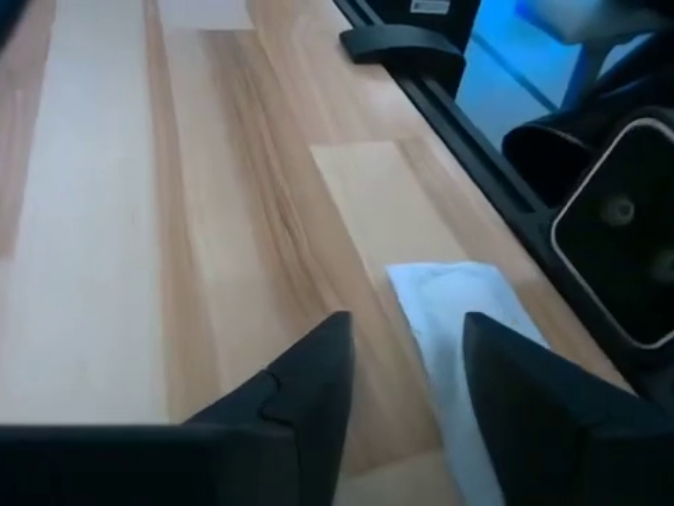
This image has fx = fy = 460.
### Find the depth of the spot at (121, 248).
About 119 millimeters

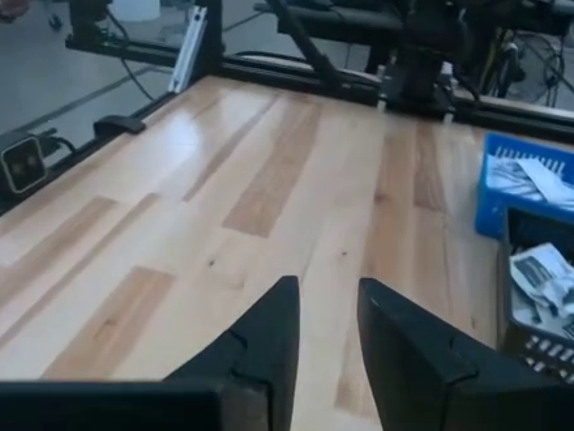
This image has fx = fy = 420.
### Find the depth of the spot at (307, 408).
About 253 millimeters

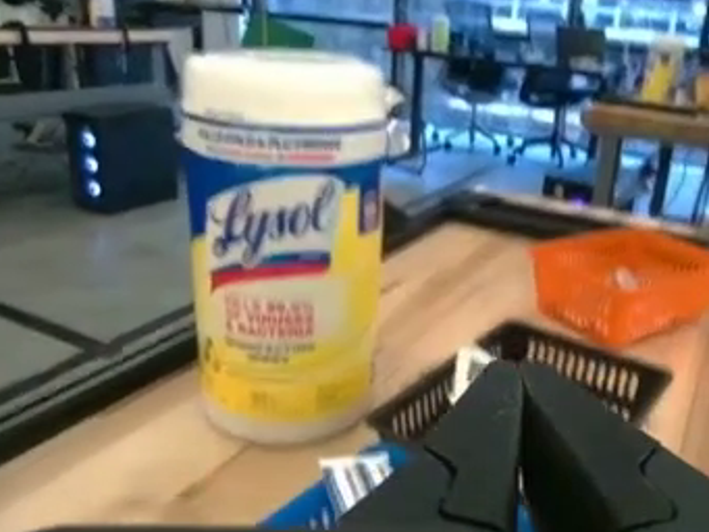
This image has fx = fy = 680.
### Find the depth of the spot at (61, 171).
About 4509 millimeters

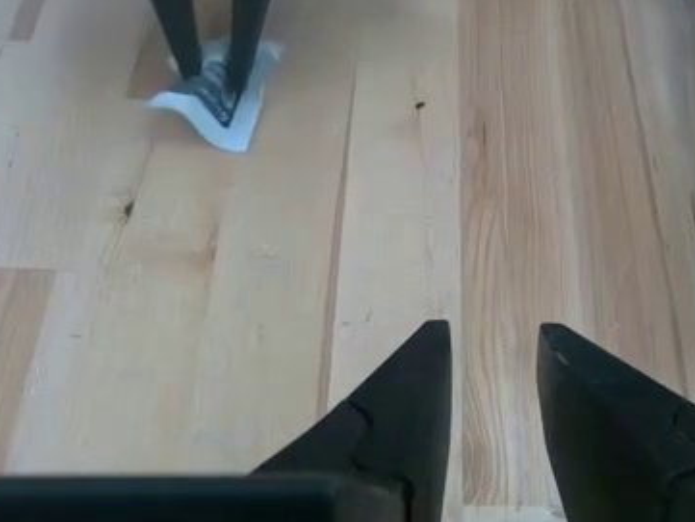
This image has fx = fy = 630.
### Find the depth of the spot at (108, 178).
About 241 millimeters

